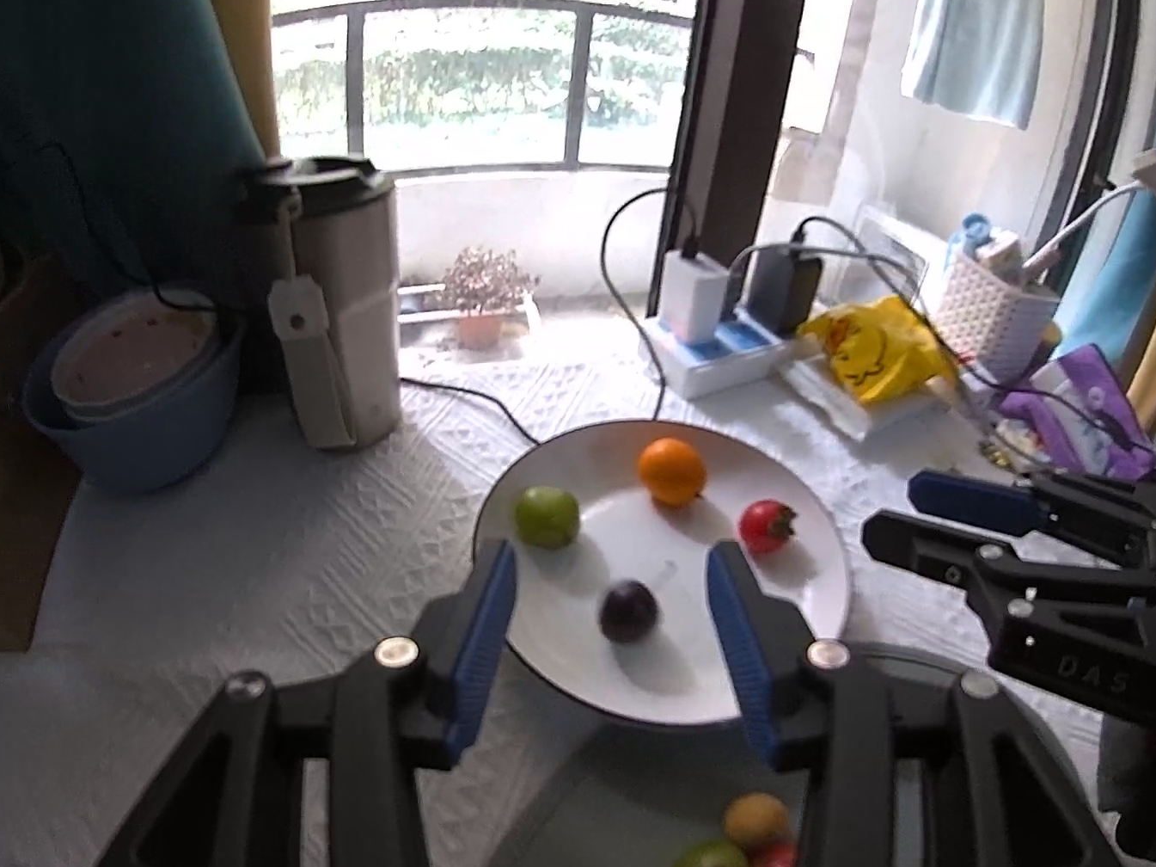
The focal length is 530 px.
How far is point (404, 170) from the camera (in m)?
1.545
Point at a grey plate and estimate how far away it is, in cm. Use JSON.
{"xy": [523, 856], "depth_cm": 14.3}
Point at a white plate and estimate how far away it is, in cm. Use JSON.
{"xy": [816, 599], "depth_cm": 22.7}
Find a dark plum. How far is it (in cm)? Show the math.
Location: (628, 611)
Opposite edges: (599, 627), (655, 598)
Apparent size = √((655 − 599)² + (627 − 598)²) = 63 px
Actual size ≈ 2.6 cm
Distance from the camera = focal length × actual size / apparent size = 530 × 2.6 / 63 = 21.9 cm
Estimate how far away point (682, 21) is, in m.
1.499
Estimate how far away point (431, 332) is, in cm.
161.8
